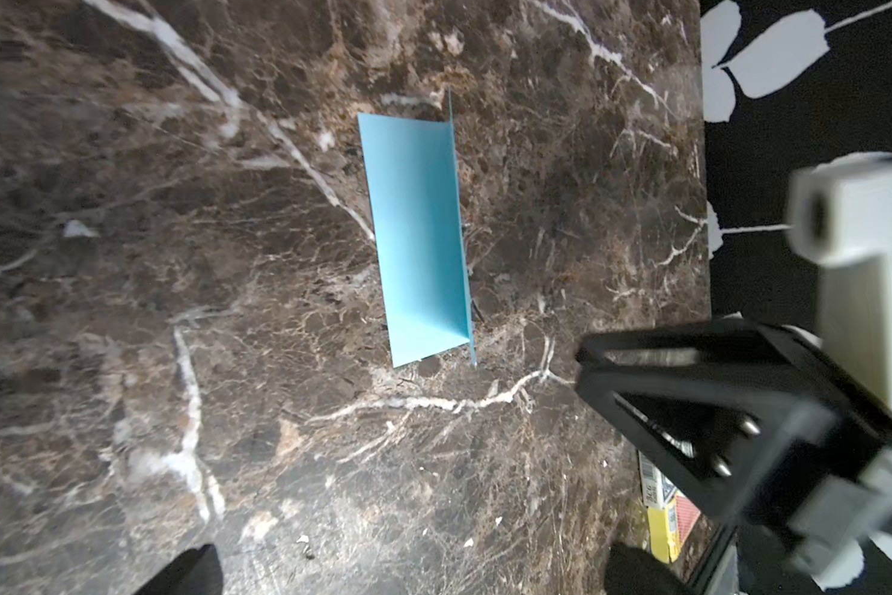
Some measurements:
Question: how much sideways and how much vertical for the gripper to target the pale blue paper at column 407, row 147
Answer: Left: 4 millimetres / up: 75 millimetres.

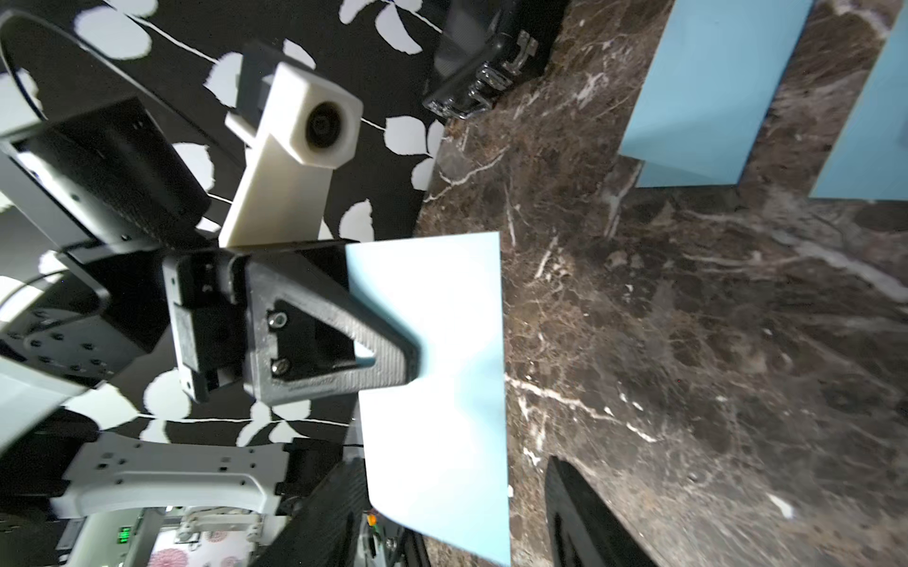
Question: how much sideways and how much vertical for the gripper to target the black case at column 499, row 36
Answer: Right: 48 millimetres / up: 161 millimetres.

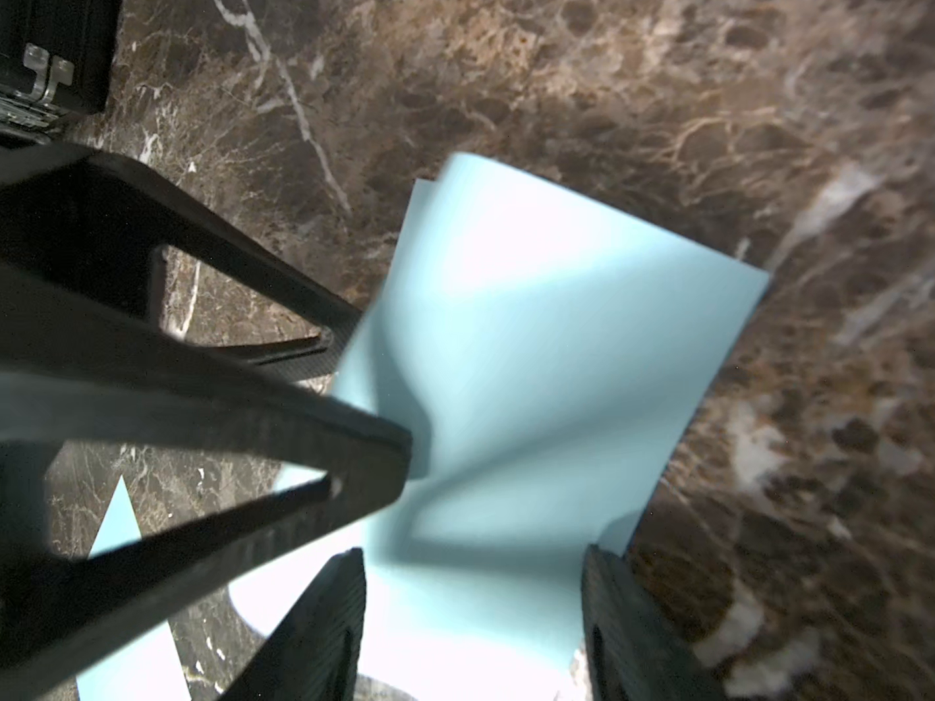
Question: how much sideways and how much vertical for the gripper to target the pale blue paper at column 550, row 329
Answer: Right: 18 millimetres / up: 41 millimetres.

